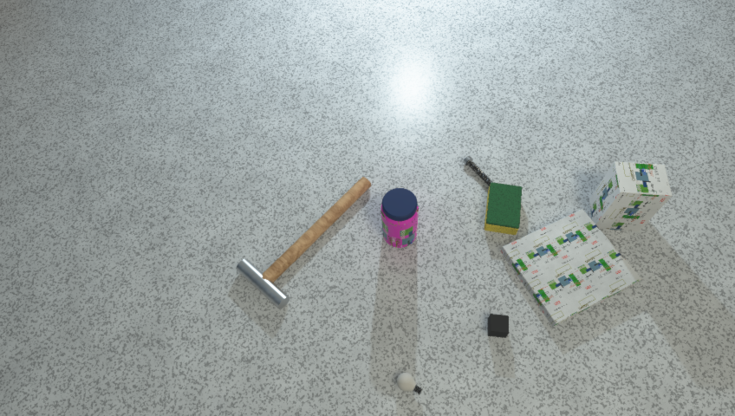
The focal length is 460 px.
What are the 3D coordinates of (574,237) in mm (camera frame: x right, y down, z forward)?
(360, 51, 804)

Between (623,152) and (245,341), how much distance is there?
797 millimetres

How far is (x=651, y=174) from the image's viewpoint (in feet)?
2.436

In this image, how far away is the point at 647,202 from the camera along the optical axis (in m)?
0.744

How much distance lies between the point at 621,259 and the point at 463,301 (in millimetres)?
275

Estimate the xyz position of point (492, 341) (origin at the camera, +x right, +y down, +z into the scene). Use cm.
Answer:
(20.1, 21.5, 74.2)

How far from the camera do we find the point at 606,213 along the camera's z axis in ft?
2.580

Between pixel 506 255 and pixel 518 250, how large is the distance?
2.2 cm

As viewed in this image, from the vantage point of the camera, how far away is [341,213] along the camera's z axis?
2.833 feet

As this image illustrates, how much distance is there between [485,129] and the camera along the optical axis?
964 millimetres

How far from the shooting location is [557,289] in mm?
758

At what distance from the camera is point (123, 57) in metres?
1.154

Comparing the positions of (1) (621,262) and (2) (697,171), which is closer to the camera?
(1) (621,262)

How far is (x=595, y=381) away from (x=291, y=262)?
1.717 ft

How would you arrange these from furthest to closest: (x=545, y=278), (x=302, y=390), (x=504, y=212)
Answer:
(x=504, y=212) > (x=545, y=278) > (x=302, y=390)

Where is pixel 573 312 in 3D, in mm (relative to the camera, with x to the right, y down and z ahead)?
(329, 167, 737)

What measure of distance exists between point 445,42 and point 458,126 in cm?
26.6

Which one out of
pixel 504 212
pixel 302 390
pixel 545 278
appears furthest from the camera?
pixel 504 212

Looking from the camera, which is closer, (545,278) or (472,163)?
(545,278)

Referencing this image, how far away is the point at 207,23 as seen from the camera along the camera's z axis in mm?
1201

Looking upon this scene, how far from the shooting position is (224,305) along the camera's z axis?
0.802 metres

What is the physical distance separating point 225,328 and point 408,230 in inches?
13.83
